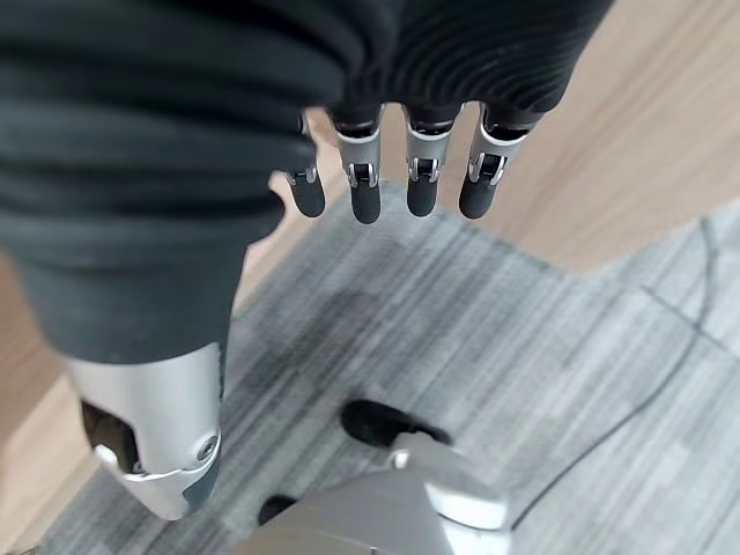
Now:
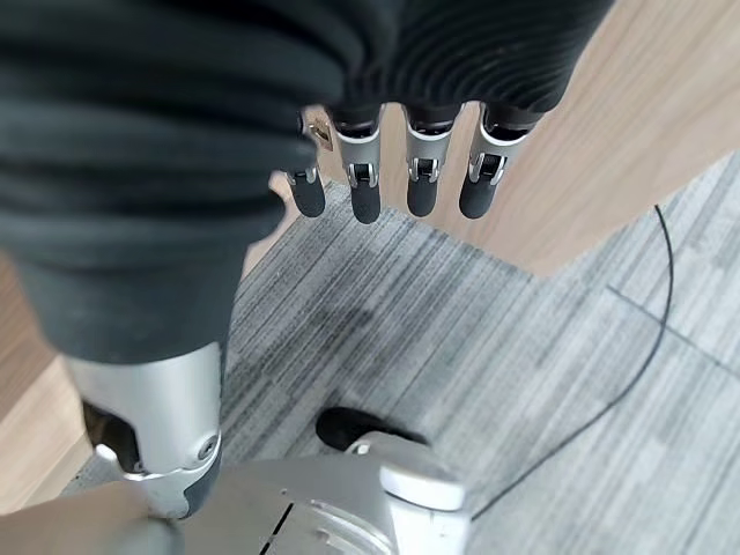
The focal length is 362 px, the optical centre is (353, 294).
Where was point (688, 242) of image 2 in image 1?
[728, 242]
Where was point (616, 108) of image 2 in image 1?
[685, 116]
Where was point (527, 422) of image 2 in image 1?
[551, 422]
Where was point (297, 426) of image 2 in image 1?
[323, 416]
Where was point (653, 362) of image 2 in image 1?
[684, 366]
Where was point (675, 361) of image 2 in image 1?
[706, 365]
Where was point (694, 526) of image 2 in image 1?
[712, 529]
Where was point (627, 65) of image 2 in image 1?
[703, 74]
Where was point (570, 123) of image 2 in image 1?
[632, 127]
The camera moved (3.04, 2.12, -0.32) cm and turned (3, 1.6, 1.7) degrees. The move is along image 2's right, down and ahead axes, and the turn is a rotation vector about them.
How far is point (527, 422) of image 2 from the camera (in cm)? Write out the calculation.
Match in image 1: (551, 422)
Lens distortion: small
Without the rotation = (551, 422) rotated by (-3, -1.6, -1.7) degrees = (546, 436)
Shift in x = 546 - 527 = 19 px
Pixels from centre = 546 - 353 = 193 px
Depth = (focal length * move right - pixels from centre * move ahead) / shift = (362 * 3.04 - 193 * (-0.32)) / 19 = (1100.48 - (-61.76)) / 19 = 1162.24 / 19 = 61.2 cm
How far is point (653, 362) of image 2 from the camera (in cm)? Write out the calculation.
Match in image 1: (684, 366)
Lens distortion: small
Without the rotation = (684, 366) rotated by (-3, -1.6, -1.7) degrees = (672, 374)
Shift in x = 672 - 653 = 19 px
Pixels from centre = 672 - 353 = 319 px
Depth = (focal length * move right - pixels from centre * move ahead) / shift = (362 * 3.04 - 319 * (-0.32)) / 19 = (1100.48 - (-102.08)) / 19 = 1202.56 / 19 = 63.3 cm
